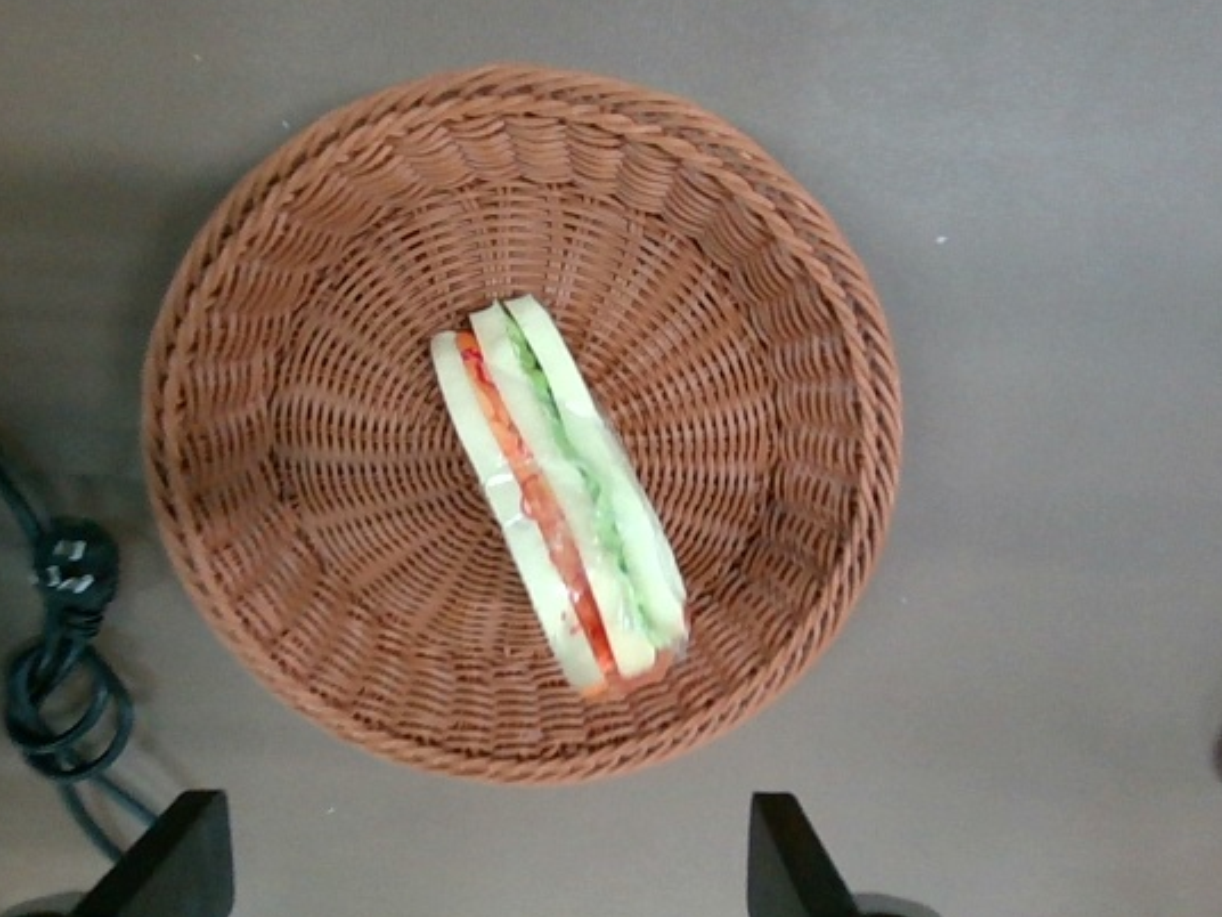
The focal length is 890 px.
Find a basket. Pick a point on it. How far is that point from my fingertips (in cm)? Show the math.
Where the fingertips would meet: at (496, 806), depth ≈ 16.3 cm
Basket: at (304, 487), depth ≈ 39.2 cm
Ahead = object depth - fingertip depth = 39.2 - 16.3 = 22.9 cm
Right of the fingertips ≈ -10.2 cm
Down from the fingertips ≈ -6.8 cm
Total distance = √(ahead² + right² + down²) = √(22.9² + (-10.2)² + (-6.8)²) = 26.0 cm
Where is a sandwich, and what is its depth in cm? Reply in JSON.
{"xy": [557, 491], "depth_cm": 31.1}
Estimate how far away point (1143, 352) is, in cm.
38.1
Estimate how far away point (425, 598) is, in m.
0.411
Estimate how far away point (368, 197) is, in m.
0.328
